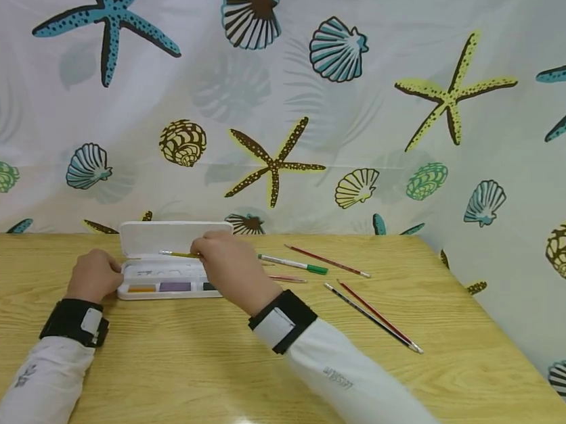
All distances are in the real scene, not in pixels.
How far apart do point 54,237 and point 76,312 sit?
0.326 m

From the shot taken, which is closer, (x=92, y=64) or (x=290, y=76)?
(x=92, y=64)

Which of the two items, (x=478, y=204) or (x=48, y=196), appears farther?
(x=478, y=204)

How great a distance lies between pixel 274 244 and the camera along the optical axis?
28.82 inches

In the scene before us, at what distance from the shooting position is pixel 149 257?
0.618m

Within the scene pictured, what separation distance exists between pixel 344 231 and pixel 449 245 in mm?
208

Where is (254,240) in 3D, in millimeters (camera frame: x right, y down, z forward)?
(-63, 70, 736)

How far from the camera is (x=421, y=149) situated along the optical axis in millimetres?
697

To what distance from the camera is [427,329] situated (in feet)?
2.008

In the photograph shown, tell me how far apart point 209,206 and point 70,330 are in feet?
1.168

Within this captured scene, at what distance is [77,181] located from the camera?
55.1cm

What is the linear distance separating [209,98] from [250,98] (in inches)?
2.67

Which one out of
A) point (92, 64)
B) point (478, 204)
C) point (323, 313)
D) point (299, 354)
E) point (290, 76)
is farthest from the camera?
point (478, 204)

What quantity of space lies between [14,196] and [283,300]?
1.776 ft

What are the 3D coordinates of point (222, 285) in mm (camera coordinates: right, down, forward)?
(-77, 102, 422)

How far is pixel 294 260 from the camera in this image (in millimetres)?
699

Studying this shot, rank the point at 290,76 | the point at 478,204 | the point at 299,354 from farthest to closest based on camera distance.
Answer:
the point at 478,204, the point at 290,76, the point at 299,354

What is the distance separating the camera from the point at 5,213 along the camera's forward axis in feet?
1.923

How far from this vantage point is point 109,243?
0.670m

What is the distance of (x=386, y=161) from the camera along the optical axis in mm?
700

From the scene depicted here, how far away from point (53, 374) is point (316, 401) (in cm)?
33.2

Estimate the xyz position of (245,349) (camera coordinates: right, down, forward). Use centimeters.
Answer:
(-5.8, 23.3, 51.9)

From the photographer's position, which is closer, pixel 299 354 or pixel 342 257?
pixel 299 354
